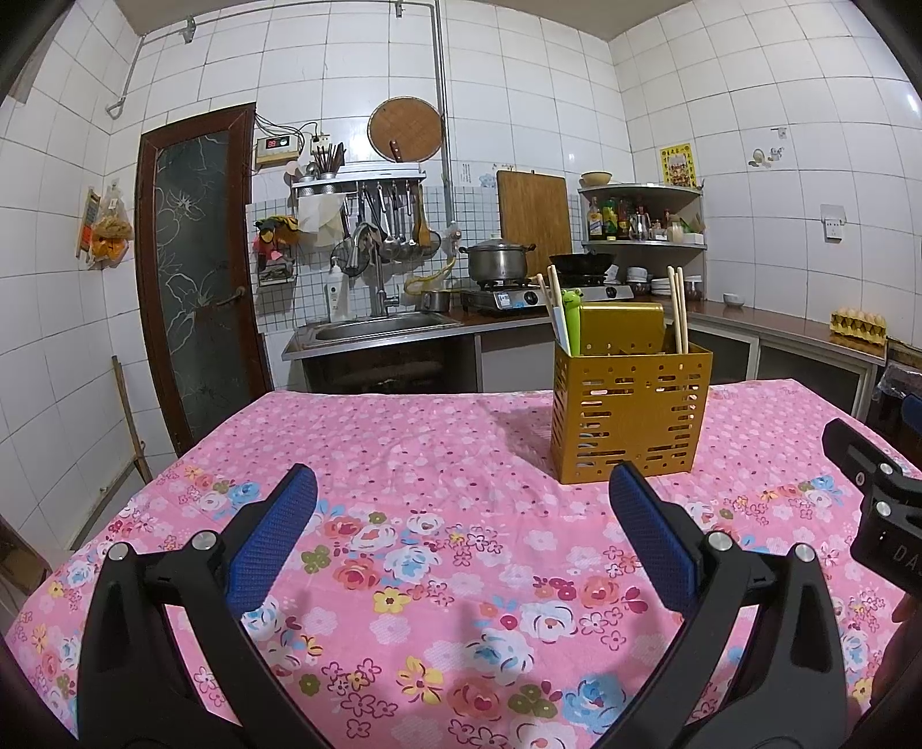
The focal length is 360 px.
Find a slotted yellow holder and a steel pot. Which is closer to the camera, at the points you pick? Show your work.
Slotted yellow holder: at (638, 409), depth ≈ 29.8 cm
Steel pot: at (494, 258), depth ≈ 135.1 cm
Depths: 29.8 < 135.1
Answer: slotted yellow holder
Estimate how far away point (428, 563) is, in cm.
23.9
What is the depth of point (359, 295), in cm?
153.4
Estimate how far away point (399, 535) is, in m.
0.271
